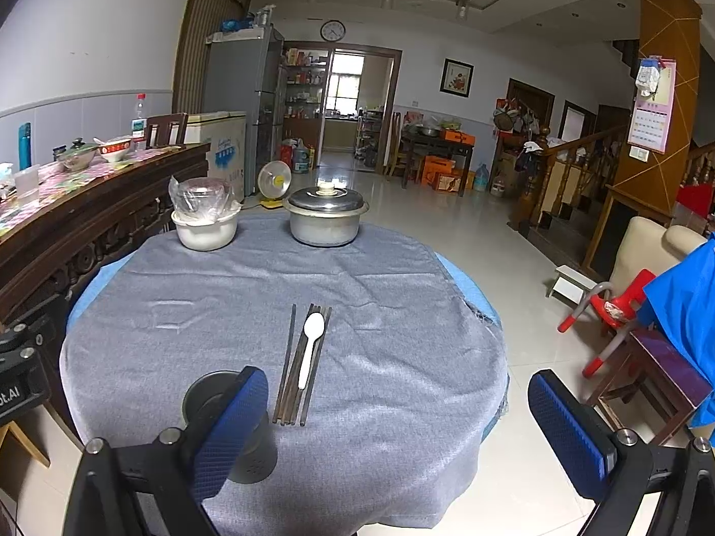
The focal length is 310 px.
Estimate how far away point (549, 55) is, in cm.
389.9
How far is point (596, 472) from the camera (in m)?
0.061
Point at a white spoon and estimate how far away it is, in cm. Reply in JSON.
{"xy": [315, 324], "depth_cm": 47.9}
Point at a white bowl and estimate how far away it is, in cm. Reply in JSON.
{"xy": [196, 237], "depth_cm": 61.3}
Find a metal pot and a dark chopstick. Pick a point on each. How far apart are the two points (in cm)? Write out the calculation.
Metal pot: pixel (326, 214), depth ≈ 69.7 cm
Dark chopstick: pixel (315, 360), depth ≈ 43.0 cm
Difference across the image ≈ 26.8 cm
Depth difference = 69.7 - 43.0 = 26.7 cm
Total distance = sqrt(difference across the image^2 + depth difference^2) = sqrt(26.8^2 + 26.7^2) = 37.8 cm
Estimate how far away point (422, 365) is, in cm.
45.9
